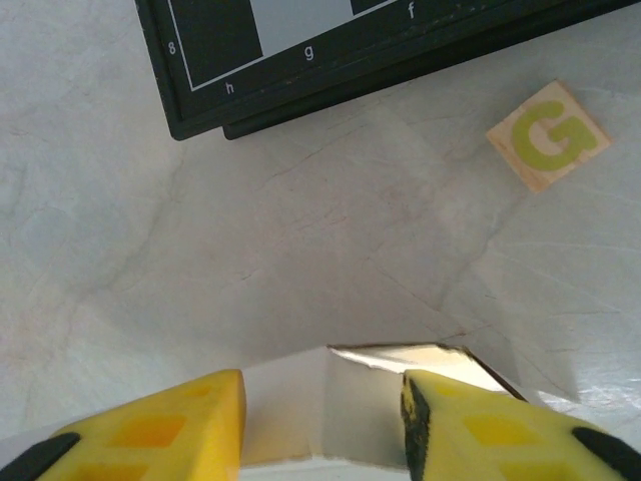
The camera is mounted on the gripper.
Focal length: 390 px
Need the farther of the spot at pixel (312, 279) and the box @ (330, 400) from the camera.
The spot at pixel (312, 279).
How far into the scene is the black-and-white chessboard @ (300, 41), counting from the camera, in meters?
~0.148 meters.
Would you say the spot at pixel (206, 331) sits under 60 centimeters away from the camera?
Yes.
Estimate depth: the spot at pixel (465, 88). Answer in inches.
~6.4 inches.
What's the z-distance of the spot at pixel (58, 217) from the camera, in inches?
~12.4 inches.
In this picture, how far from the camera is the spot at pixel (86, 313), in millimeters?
~329 millimeters.
